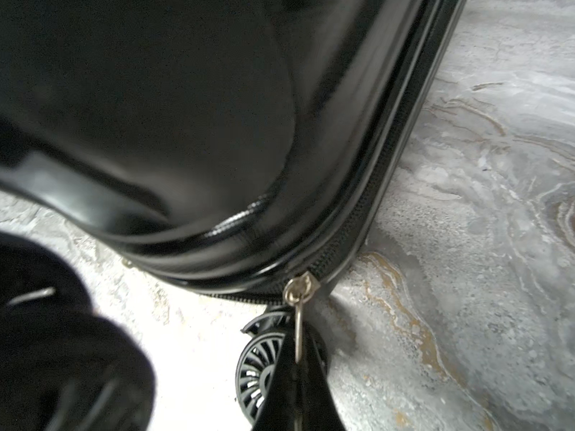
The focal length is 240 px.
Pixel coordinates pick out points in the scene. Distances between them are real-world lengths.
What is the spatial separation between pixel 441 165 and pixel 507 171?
4.6cm

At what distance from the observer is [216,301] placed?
0.219 meters

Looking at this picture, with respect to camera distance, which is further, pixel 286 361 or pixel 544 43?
pixel 544 43

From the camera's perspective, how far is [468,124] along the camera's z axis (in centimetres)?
19.6

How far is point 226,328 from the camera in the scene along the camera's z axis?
0.682 ft

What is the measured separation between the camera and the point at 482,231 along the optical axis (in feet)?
0.547

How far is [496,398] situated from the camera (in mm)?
136

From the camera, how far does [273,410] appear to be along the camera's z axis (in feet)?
0.206

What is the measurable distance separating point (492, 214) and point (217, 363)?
0.238 m

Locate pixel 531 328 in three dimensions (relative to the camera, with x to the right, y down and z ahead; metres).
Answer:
(0.152, 0.066, 0.140)

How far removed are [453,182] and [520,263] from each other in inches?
2.66

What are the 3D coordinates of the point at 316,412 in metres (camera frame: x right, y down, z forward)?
(0.007, 0.046, 0.061)

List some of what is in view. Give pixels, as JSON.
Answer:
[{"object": "zipper band", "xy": [360, 216]}]

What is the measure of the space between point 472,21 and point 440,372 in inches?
11.91

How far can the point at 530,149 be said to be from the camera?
0.571ft

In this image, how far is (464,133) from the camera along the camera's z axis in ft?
0.640

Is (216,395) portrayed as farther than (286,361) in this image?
Yes

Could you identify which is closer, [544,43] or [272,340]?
[272,340]
